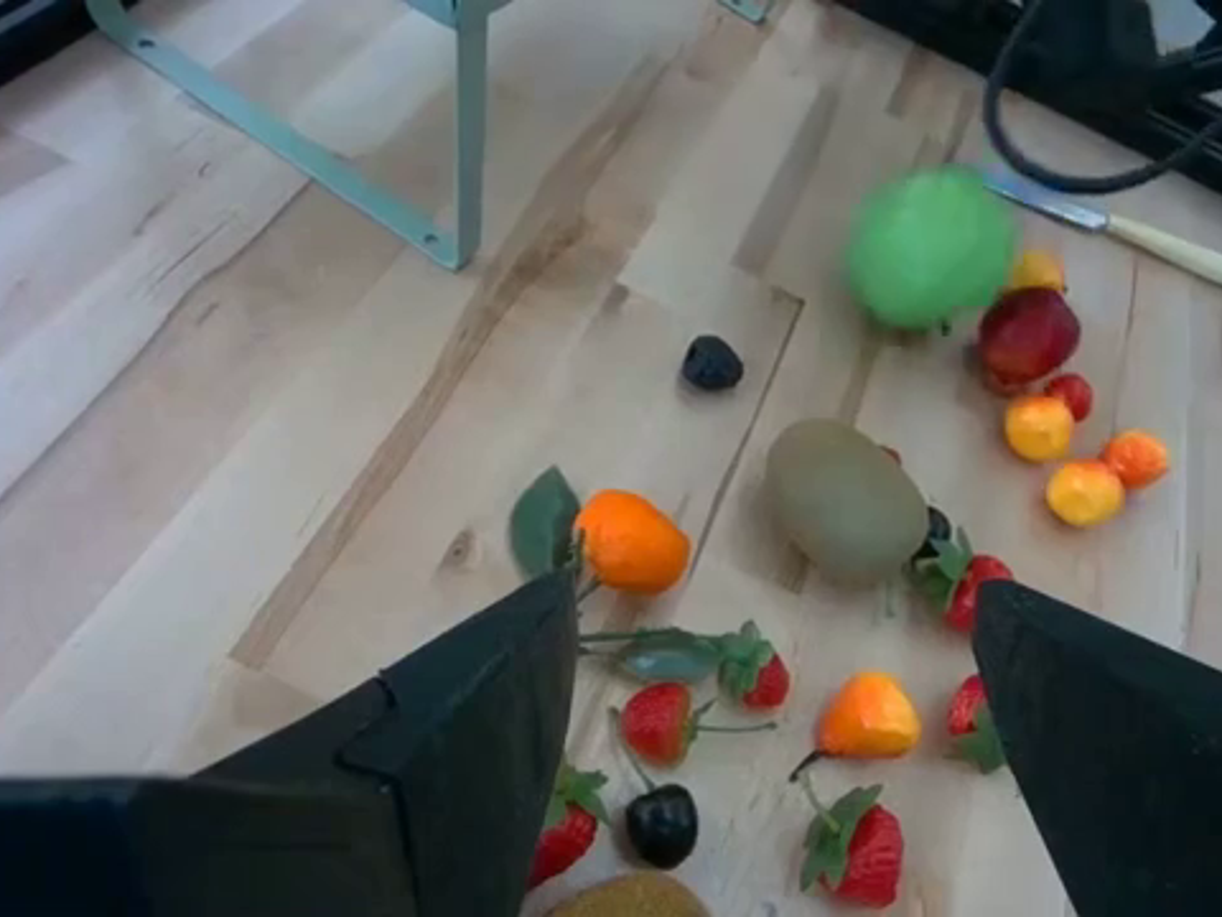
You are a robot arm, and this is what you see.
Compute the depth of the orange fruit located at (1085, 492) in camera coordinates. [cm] 37.3 centimeters.
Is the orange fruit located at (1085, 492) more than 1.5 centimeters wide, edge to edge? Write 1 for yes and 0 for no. 1
